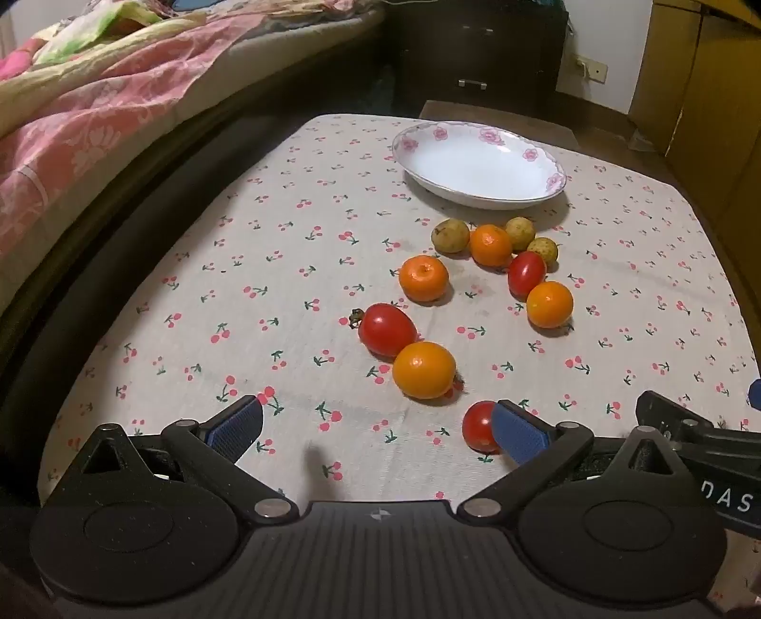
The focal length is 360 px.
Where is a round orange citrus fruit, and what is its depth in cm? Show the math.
Pixel: (424, 366)
Endpoints: (392, 370), (455, 370)
Apparent span = 455 − 392 = 63 px
Actual span ≈ 3.5 cm
Depth = focal length × actual span / apparent span = 360 × 3.5 / 63 = 20.0 cm
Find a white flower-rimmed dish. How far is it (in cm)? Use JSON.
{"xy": [482, 166], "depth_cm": 36.7}
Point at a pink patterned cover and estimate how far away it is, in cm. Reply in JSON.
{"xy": [151, 86], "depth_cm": 22.2}
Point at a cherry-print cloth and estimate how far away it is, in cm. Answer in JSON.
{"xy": [249, 304], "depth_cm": 25.1}
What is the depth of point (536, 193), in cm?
32.9
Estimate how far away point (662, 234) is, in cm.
31.0
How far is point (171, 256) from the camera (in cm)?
28.0
